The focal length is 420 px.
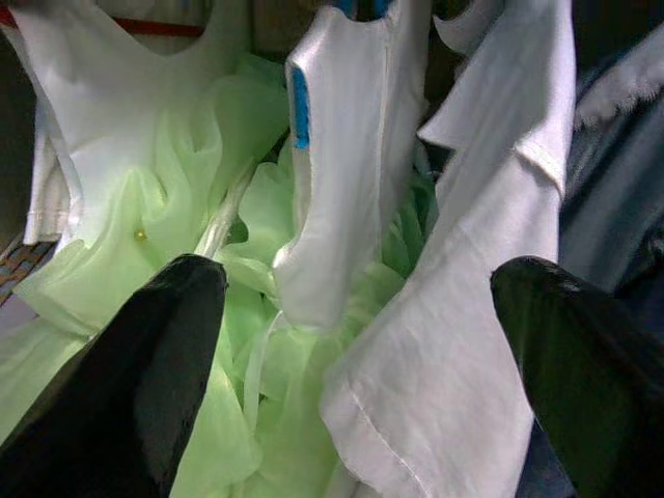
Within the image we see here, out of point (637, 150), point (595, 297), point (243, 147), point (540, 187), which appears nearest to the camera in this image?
point (595, 297)

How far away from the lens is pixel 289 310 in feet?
1.066

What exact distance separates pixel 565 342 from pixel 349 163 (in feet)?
0.752

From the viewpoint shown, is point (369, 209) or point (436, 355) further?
point (369, 209)

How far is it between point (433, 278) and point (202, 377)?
0.112 metres

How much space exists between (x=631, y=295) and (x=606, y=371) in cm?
25.2

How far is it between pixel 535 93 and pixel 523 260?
146 millimetres

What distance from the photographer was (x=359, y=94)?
27.3 centimetres

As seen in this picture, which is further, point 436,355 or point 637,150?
point 637,150

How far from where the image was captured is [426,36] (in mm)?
367

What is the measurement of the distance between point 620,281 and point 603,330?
24.6cm

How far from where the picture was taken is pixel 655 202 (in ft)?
0.815

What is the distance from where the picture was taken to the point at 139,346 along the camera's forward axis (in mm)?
62

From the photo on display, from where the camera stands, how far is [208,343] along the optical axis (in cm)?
9.1

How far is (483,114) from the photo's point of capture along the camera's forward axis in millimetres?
275

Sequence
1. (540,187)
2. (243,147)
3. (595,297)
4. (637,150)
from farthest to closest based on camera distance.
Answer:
(243,147), (637,150), (540,187), (595,297)

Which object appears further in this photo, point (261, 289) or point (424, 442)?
point (261, 289)

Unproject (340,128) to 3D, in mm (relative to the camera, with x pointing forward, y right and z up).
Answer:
(264, 5, 73)

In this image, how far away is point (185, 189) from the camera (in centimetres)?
26.8

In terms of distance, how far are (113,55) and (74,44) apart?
0.026 m

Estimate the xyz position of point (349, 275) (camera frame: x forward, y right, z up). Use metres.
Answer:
(0.347, 0.014, -0.026)

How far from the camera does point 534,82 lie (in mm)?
215

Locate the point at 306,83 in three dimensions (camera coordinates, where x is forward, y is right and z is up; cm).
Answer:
(21.7, -1.3, 8.3)
